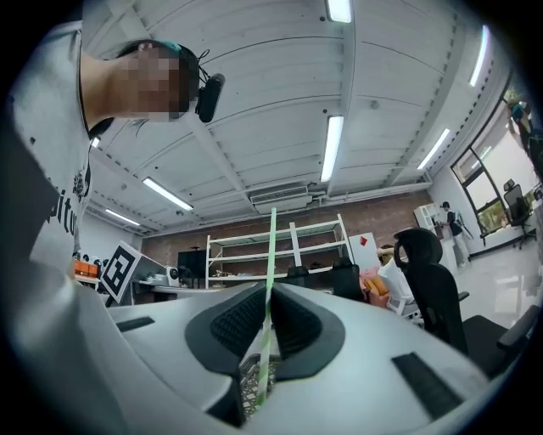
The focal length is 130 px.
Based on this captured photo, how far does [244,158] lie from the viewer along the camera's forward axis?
73.49 inches

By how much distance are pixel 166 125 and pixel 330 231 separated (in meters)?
3.295

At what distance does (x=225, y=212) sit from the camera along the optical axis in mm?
3220

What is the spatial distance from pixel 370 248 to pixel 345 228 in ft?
2.514

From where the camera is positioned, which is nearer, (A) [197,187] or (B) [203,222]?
(A) [197,187]

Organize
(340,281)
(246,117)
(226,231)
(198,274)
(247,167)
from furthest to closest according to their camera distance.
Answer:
1. (226,231)
2. (198,274)
3. (247,167)
4. (340,281)
5. (246,117)

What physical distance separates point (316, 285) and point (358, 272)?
2.839 feet

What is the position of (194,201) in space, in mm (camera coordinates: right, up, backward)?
(-1741, 324, -2632)

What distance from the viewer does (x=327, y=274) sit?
7.186 ft

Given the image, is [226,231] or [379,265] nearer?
[379,265]

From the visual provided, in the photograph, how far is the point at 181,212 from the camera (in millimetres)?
2454

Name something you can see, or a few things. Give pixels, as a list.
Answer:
- straw (270, 254)

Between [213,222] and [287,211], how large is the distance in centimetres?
198.3

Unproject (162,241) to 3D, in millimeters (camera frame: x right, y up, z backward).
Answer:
(-3666, -858, -3488)

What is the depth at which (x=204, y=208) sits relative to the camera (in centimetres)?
293.6

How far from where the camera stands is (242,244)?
2.852 m

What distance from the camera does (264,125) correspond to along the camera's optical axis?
4.654 ft

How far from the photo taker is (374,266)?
1.702 meters
